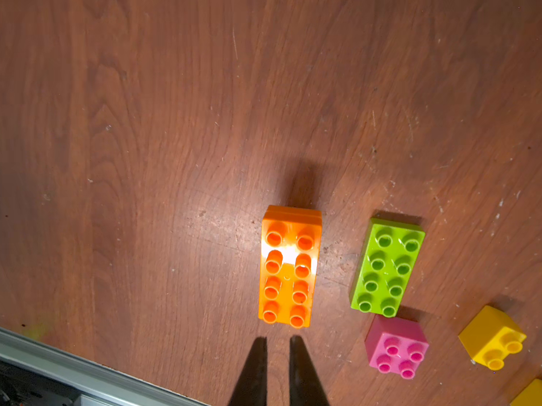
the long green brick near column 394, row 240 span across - 3.0 cm
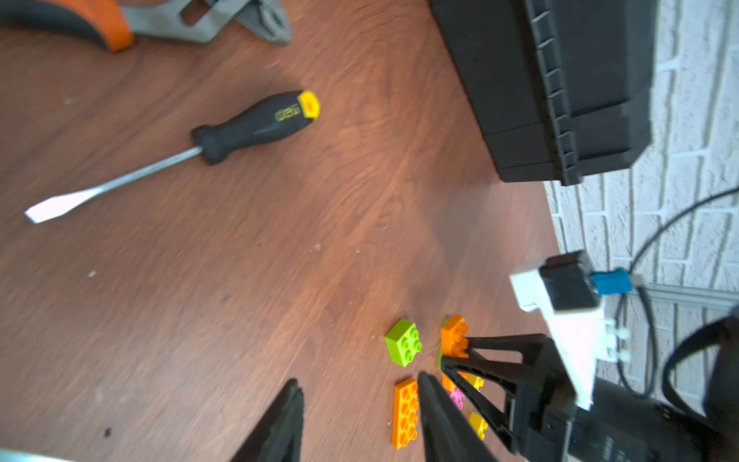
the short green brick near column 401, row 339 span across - 4.0 cm
